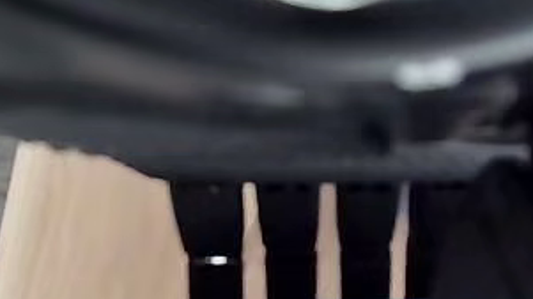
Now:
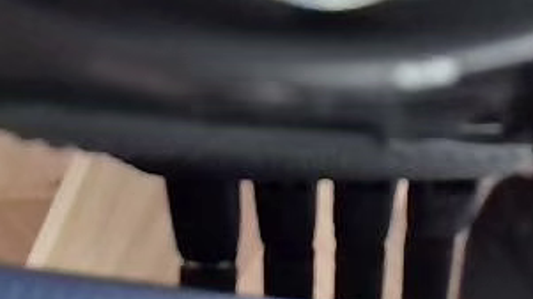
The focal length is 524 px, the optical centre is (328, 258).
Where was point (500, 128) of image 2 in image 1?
on the gripper
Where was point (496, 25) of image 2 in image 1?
on the gripper
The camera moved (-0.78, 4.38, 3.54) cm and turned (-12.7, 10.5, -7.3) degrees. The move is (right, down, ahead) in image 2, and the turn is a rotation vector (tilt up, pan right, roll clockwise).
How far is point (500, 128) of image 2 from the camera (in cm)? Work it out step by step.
Match in image 1: it moves with the camera, so can't triangulate
Depth ~ 5.4 cm
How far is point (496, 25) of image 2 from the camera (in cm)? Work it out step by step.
Match in image 1: it moves with the camera, so can't triangulate
Depth ~ 4.6 cm
